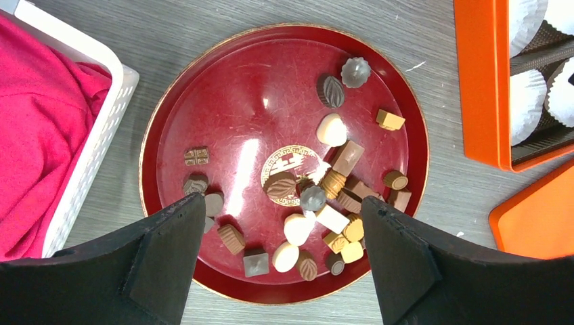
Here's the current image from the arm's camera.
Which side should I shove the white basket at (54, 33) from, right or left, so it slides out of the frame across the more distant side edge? left
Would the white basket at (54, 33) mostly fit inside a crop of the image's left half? yes
